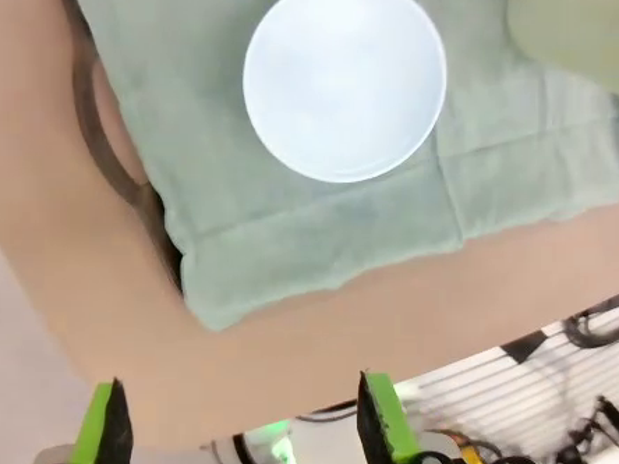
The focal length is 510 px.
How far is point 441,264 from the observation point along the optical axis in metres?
0.404

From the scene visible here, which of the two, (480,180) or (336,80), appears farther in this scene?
(480,180)

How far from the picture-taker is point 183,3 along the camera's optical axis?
276 mm

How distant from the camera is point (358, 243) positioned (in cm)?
36.3

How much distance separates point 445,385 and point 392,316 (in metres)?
0.321

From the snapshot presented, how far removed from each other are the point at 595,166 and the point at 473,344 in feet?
0.653

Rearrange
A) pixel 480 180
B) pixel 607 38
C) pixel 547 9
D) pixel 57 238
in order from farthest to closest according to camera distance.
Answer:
pixel 480 180, pixel 57 238, pixel 547 9, pixel 607 38

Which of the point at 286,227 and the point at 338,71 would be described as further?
the point at 286,227

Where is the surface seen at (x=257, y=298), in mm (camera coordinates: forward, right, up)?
(354, -37, -47)

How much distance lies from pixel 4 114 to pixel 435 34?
0.279 m

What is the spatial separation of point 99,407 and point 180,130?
8.67 inches

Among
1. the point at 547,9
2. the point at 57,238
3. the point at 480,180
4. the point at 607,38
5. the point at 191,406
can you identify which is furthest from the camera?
the point at 191,406

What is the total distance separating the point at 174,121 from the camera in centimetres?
30.5

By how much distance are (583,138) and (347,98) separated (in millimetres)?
214

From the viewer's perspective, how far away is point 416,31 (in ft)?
0.958

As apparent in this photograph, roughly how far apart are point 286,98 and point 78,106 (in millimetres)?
124

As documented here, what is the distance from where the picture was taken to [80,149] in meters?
0.304

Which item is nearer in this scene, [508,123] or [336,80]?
[336,80]

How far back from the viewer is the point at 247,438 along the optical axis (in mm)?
625

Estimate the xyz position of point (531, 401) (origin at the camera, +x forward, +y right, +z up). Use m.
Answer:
(0.746, 0.368, -0.275)

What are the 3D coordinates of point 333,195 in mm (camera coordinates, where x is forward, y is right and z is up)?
(354, 17, 25)

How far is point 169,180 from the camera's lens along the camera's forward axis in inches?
12.56

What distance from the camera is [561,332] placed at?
0.685m
